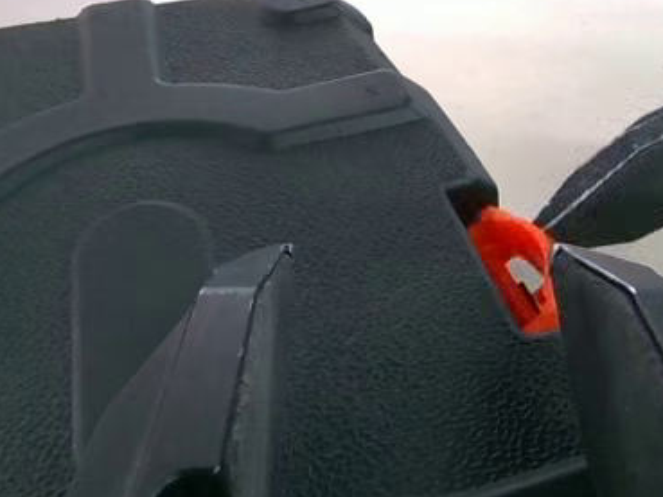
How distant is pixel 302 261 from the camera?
0.398 ft

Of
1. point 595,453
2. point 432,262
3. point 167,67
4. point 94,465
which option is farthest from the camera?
point 167,67

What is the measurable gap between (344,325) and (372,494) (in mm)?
28

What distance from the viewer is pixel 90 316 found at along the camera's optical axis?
0.11 metres

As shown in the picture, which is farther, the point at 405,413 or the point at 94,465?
the point at 405,413

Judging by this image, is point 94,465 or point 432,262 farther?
point 432,262

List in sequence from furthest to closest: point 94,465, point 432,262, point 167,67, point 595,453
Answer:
point 167,67, point 432,262, point 595,453, point 94,465

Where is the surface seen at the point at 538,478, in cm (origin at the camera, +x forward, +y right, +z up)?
(8.9, 2.6, -2.9)

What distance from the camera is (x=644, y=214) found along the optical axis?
0.15 m

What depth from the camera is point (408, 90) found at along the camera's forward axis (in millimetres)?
151

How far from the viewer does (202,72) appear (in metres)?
0.16

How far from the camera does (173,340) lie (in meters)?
0.08

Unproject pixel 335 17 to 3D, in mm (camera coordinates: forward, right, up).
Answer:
(177, 1, 58)

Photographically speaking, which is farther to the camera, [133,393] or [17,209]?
[17,209]

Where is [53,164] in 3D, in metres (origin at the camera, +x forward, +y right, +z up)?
(0.141, -0.054, 0.016)

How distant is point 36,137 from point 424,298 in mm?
84

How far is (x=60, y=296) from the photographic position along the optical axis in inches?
4.60

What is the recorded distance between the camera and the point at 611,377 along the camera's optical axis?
82 mm

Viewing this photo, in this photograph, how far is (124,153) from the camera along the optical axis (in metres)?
0.14

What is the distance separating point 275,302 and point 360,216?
0.03m

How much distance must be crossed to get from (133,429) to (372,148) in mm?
88

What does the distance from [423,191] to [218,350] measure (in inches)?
2.70

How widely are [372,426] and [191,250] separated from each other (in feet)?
0.15
